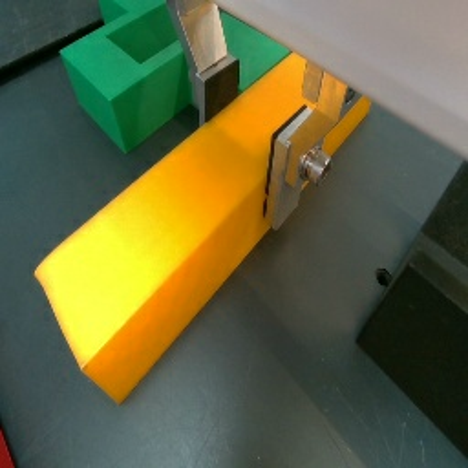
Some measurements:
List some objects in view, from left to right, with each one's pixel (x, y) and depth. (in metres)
- green block: [130, 75]; 0.165 m
- black block: [417, 333]; 0.094 m

